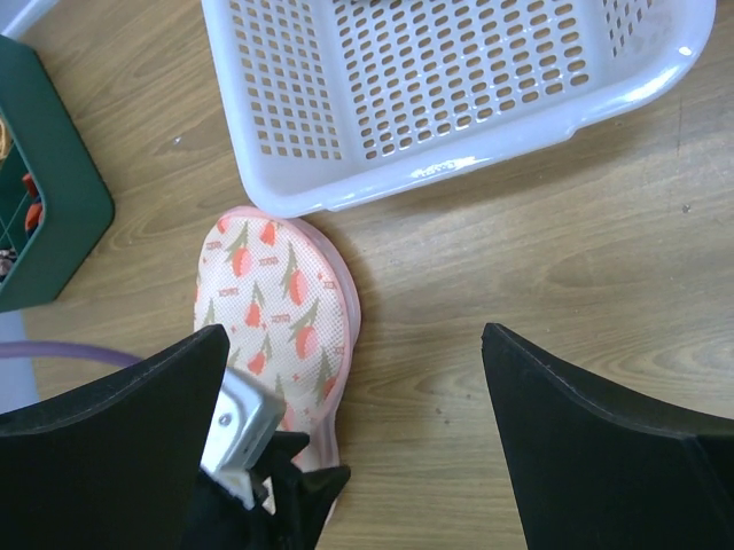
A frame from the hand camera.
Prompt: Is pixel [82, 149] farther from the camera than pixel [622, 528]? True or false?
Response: True

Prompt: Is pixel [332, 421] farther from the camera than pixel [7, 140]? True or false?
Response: False

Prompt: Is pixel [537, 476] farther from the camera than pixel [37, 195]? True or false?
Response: False

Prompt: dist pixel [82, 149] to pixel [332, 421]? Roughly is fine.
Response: 45 cm

